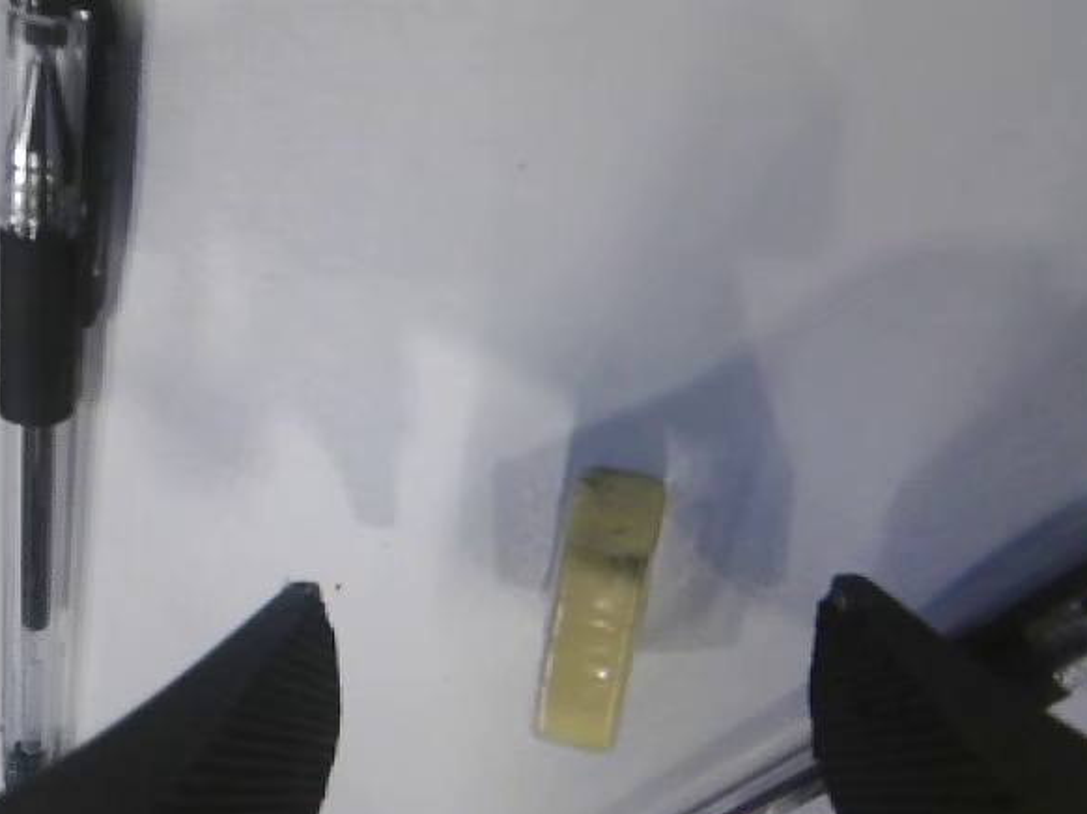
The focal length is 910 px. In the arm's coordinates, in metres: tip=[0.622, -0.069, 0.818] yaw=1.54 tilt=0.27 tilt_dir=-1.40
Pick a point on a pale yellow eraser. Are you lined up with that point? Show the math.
Pale yellow eraser: at (602, 605)
Going straight down, the gripper lands at: (568, 605)
Gap right in the picture ~ 0.005 m
Gap up in the picture ~ 0.003 m
Picture right, in the arm's axes = (cos(yaw), sin(yaw)) = (cos(1.54), sin(1.54)) = (0.031, 1.000)
Picture up, in the arm's axes = (-sin(yaw), cos(yaw)) = (-1.000, 0.031)
Move = gap right * picture right + gap up * picture up = 0.005 * (0.031, 1.000) + 0.003 * (-1.000, 0.031) = (-0.003, 0.005) m
New position = tip + move = (0.622, -0.069) + (-0.003, 0.005) = (0.619, -0.064) m
Length of the move = sqrt((-0.003)**2 + 0.005**2) = 0.006 m
Lined up (within 0.02 m)? 0.006 < 0.02, so yes
